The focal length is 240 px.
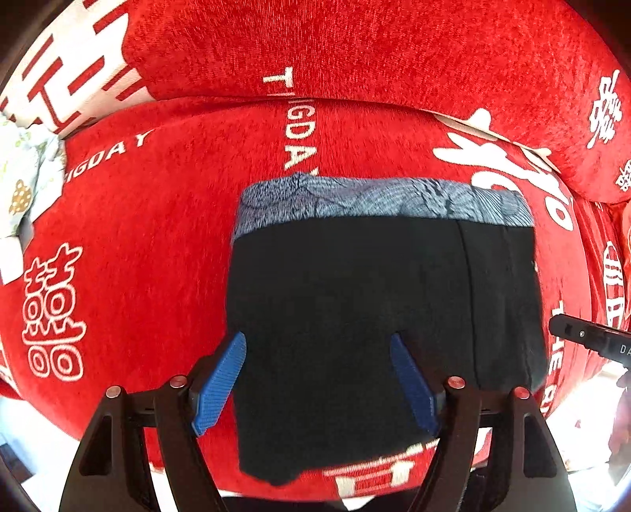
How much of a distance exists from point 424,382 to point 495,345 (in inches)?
4.74

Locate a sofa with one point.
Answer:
(355, 51)

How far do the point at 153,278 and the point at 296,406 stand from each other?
18.4cm

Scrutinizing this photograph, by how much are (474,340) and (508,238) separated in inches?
3.65

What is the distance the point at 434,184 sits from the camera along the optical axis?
6.04 inches

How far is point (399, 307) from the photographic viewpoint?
0.14m

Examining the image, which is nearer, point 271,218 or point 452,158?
point 271,218

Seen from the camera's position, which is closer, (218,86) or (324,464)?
(324,464)

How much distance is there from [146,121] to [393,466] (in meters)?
0.51

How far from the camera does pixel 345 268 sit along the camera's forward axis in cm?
14.1

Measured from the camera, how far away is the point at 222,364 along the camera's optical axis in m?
0.09

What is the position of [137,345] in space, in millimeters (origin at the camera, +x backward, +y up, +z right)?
(-190, -79, -183)

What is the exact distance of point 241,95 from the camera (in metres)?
0.23

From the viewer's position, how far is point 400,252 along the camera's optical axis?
0.478 ft

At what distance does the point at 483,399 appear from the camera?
0.208ft

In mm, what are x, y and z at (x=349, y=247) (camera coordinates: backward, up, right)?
(-143, 12, 19)

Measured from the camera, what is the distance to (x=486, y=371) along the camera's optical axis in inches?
5.37

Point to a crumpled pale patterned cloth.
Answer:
(24, 185)
